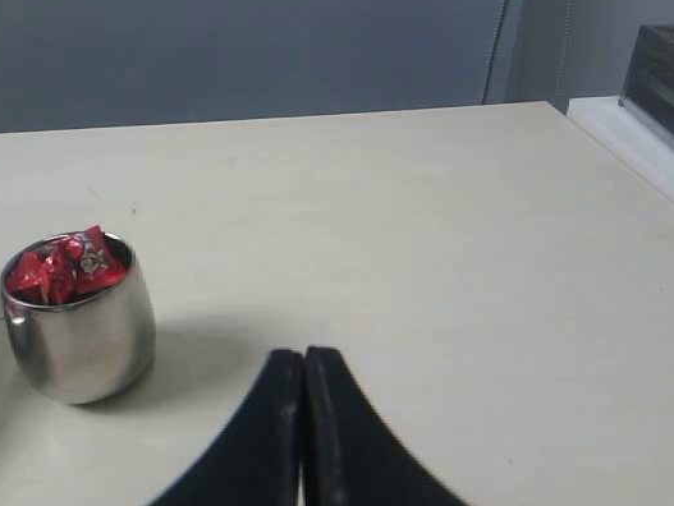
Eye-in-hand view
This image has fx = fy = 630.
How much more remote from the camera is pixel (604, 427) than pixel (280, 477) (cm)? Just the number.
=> 27.4
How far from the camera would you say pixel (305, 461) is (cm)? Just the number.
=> 9.8
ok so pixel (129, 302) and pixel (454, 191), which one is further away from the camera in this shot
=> pixel (454, 191)
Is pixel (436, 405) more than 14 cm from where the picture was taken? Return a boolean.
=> True
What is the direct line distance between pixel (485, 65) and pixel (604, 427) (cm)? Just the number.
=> 78.0
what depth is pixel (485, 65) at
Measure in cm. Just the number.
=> 101.6
